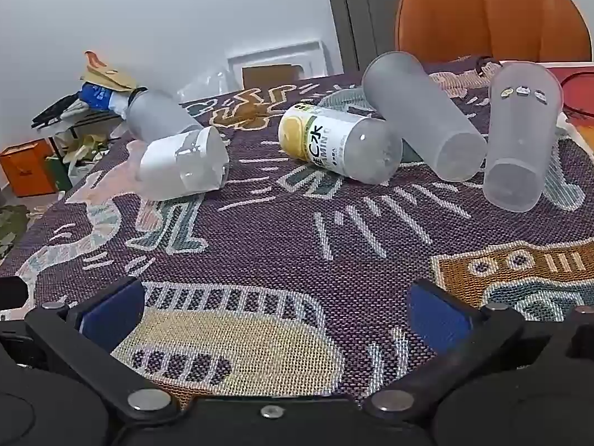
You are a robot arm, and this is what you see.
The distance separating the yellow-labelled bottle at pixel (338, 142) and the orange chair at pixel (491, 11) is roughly 702mm.
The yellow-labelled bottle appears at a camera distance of 378mm.
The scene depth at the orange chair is 795mm.
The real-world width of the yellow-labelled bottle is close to 59mm.
